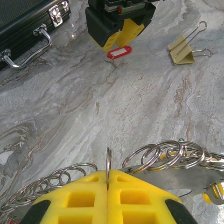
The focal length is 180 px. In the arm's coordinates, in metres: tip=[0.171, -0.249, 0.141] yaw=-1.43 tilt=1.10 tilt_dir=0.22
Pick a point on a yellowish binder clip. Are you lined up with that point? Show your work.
Yellowish binder clip: at (183, 46)
Where the gripper would land if lowered vertically: (124, 217)
Gap right in the image ≈ 0.114 m
Gap up in the image ≈ 0.240 m
Image right, in the arm's axes = (cos(yaw), sin(yaw)) = (cos(-1.43), sin(-1.43)) = (0.140, -0.990)
Image up, in the arm's axes = (-sin(yaw), cos(yaw)) = (0.990, 0.140)
Move = gap right · image right + gap up · image up = 0.114 · (0.140, -0.990) + 0.240 · (0.990, 0.140) = (0.254, -0.079) m
Goal = tip + move = (0.171, -0.249) + (0.254, -0.079) = (0.425, -0.328) m
Distance to move = √(0.254² + (-0.079)²) = 0.266 m
Lined up (within 0.02 m)? 0.266 ≥ 0.02, so no
